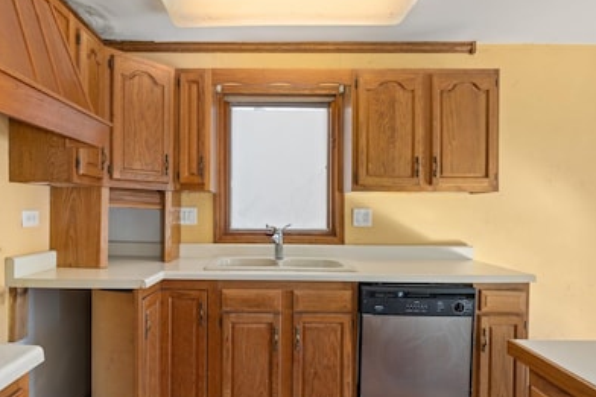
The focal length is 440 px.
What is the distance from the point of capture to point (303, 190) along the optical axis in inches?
113

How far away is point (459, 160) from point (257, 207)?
1.24 meters

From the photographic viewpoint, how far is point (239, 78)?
268cm

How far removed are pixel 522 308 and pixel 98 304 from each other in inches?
83.3

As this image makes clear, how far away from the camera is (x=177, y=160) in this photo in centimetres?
247

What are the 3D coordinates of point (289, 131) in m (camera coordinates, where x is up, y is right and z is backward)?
(0.44, -0.07, -2.86)

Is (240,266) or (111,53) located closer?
(111,53)

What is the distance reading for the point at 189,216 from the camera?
9.01 ft

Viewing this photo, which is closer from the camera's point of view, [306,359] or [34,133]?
[34,133]

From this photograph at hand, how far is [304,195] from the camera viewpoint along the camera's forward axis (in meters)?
2.86

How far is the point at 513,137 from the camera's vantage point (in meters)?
2.87

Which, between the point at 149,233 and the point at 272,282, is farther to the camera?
the point at 149,233

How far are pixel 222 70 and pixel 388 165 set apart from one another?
1157mm

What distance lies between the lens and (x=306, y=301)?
223cm

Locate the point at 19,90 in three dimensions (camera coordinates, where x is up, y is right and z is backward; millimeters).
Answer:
(325, -844, -1260)

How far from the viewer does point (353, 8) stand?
214 centimetres

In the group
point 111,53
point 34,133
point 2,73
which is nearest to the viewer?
point 2,73

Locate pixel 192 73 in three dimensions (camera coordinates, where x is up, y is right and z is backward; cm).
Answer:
(72, -62, -249)

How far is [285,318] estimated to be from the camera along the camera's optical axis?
2236 mm

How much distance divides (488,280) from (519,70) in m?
1.42

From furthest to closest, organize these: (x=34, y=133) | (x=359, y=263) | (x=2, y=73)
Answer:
(x=359, y=263) → (x=34, y=133) → (x=2, y=73)

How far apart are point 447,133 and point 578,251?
3.93 feet

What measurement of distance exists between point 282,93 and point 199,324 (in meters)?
1.48
